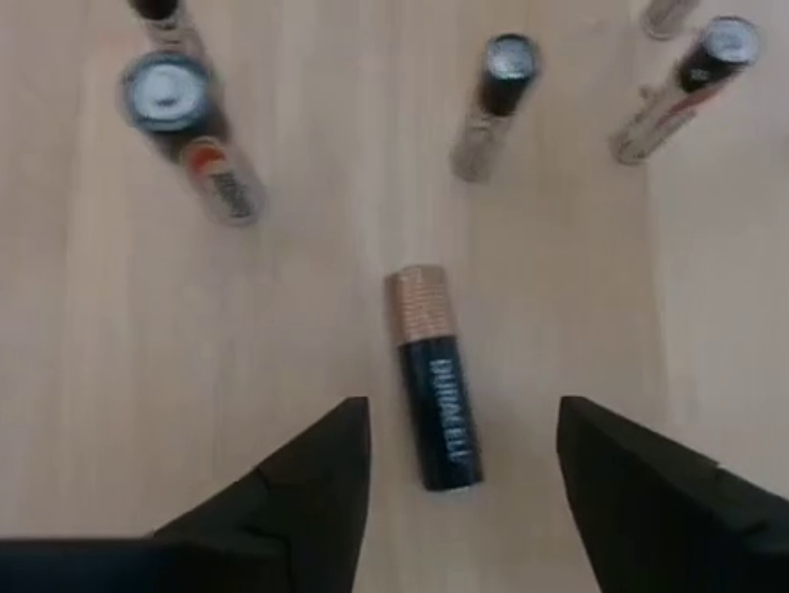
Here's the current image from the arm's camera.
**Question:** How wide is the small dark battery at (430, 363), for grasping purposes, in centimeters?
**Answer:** 1.2 centimeters

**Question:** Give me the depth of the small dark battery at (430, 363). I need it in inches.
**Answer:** 4.6 inches

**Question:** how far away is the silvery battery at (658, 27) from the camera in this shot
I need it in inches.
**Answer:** 5.3 inches

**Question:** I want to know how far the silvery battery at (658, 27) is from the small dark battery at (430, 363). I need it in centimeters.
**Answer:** 9.8 centimeters

